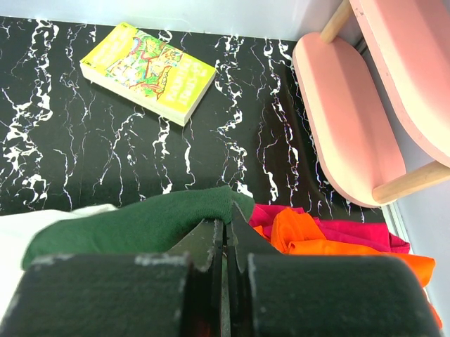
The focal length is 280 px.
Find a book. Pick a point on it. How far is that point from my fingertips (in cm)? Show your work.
Where the fingertips would meet: at (224, 207), depth ≈ 14.9 cm
Book: at (135, 64), depth ≈ 47.5 cm
Forward = object depth − fingertip depth = 47.5 − 14.9 = 32.6 cm
Right of the fingertips ≈ -15.9 cm
Down from the fingertips ≈ -20.5 cm
Straight-line distance = √(forward² + right² + down²) = √(32.6² + (-15.9)² + (-20.5)²) = 41.7 cm
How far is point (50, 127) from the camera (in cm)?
43.1
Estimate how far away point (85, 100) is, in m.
0.460
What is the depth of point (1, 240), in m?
0.337
